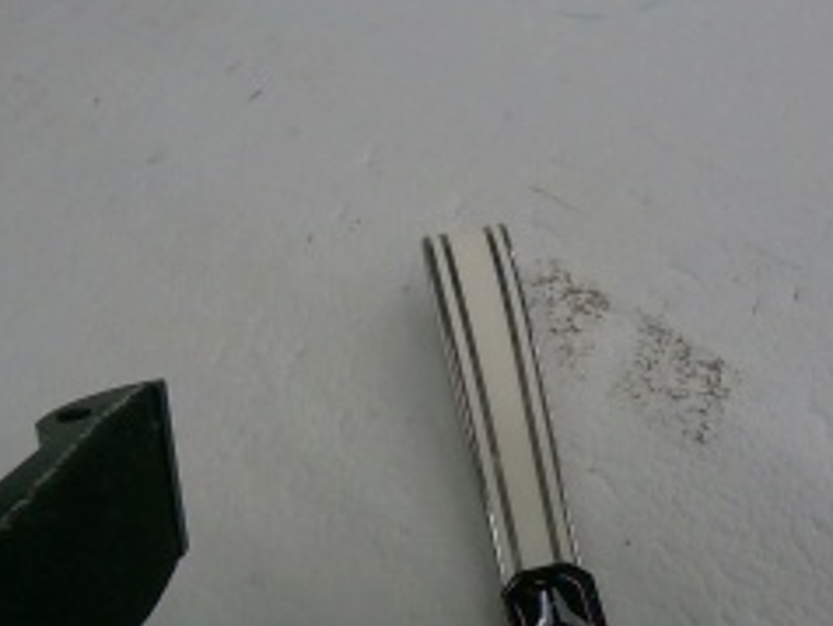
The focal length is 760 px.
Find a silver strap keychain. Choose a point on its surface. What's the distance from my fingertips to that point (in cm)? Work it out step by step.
Where the fingertips would meet: at (517, 435), depth: about 11.2 cm
Silver strap keychain: at (512, 459), depth: about 13.6 cm
Ahead = object depth - fingertip depth = 13.6 - 11.2 = 2.4 cm
Right of the fingertips: about 0.1 cm
Down from the fingertips: about 0.6 cm
Straight-line distance = sqrt(ahead^2 + right^2 + down^2) = sqrt(2.4^2 + 0.1^2 + 0.6^2) = 2.5 cm
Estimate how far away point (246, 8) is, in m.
0.23
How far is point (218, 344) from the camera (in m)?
0.17
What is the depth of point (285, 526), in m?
0.14
